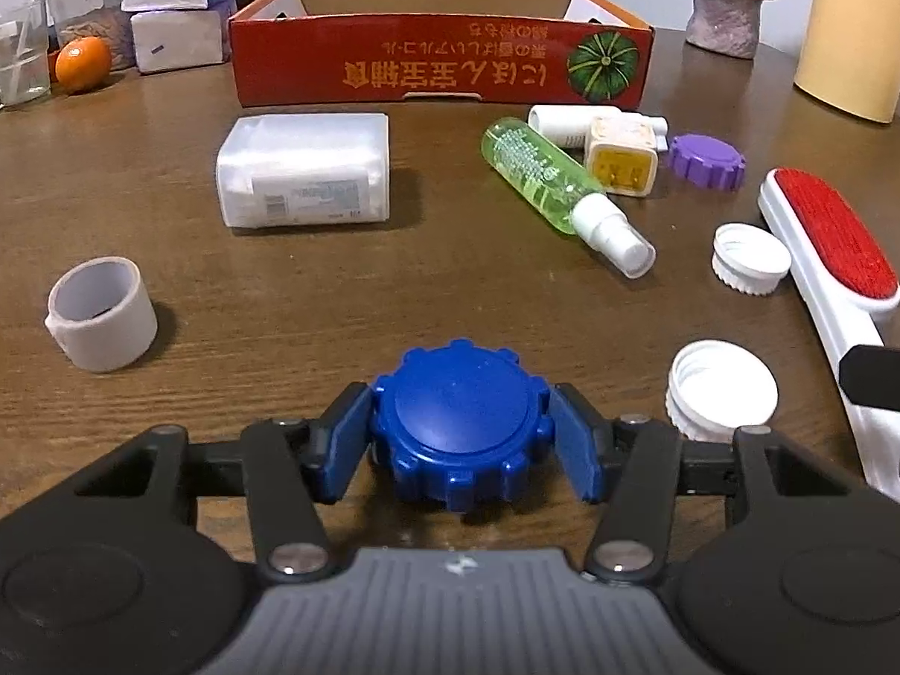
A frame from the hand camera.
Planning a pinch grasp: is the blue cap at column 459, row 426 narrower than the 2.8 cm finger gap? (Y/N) N.
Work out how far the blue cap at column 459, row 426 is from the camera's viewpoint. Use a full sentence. The scene depth at the blue cap at column 459, row 426 is 13.9 cm.
